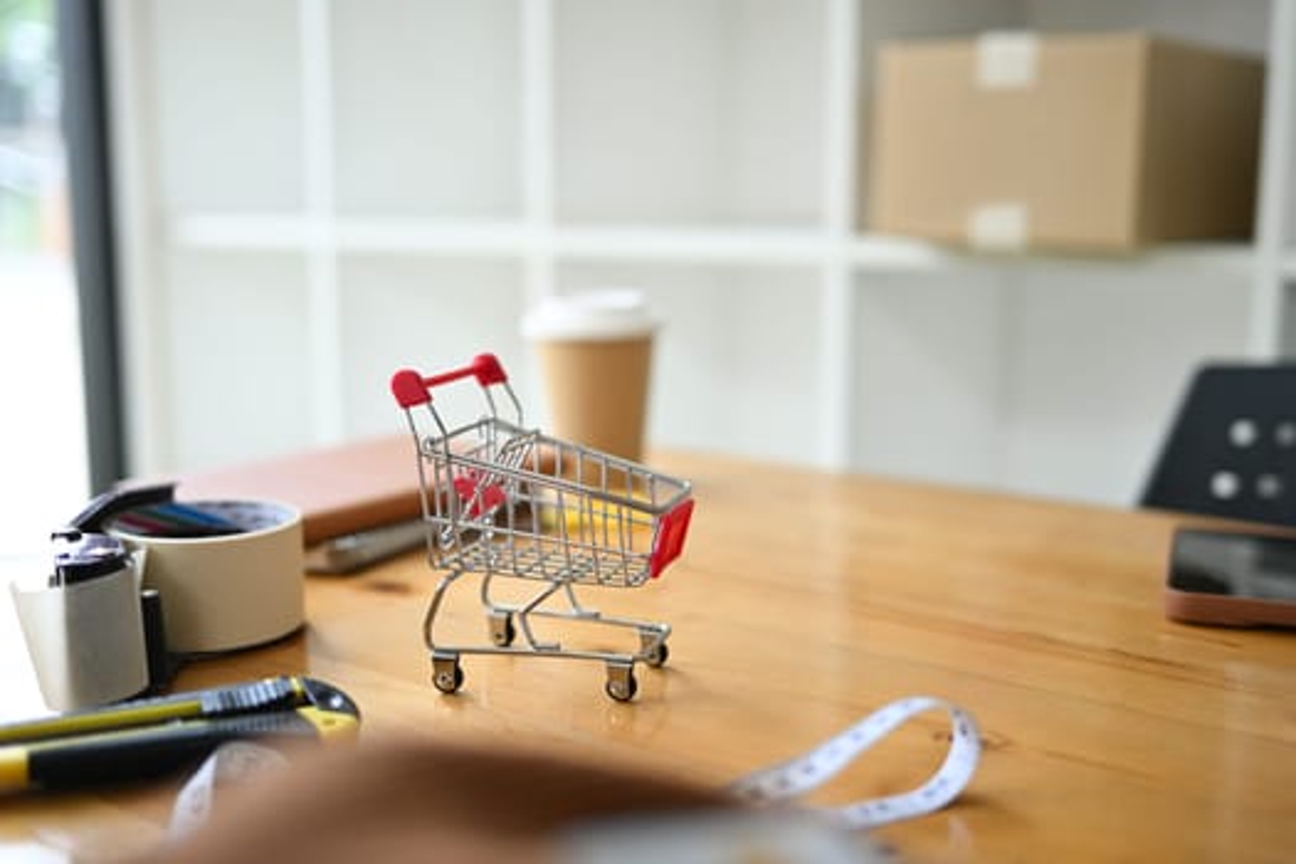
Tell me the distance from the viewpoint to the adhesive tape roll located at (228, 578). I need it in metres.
approximately 0.925 metres

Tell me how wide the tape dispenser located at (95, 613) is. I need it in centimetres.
approximately 5.7 centimetres

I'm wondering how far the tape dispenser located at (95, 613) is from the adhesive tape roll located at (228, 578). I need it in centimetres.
approximately 8.7 centimetres

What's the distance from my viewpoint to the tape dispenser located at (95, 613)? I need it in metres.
approximately 0.847 metres

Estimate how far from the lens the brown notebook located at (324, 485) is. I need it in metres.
approximately 1.141 metres

